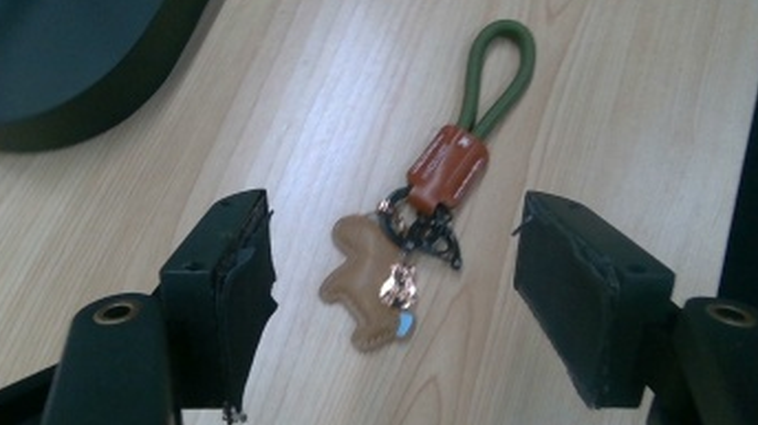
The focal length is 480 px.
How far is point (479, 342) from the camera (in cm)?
19.9
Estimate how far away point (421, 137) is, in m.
0.22
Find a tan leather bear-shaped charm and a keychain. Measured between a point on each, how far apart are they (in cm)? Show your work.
Tan leather bear-shaped charm: pixel (353, 287), depth ≈ 20.3 cm
Keychain: pixel (380, 238), depth ≈ 20.6 cm
Gap in the image plane ≈ 2.3 cm
Depth gap = 20.6 - 20.3 = 0.3 cm
Total distance = sqrt(gap in the image plane^2 + depth gap^2) = sqrt(2.3^2 + 0.3^2) = 2.3 cm
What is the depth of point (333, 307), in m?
0.20
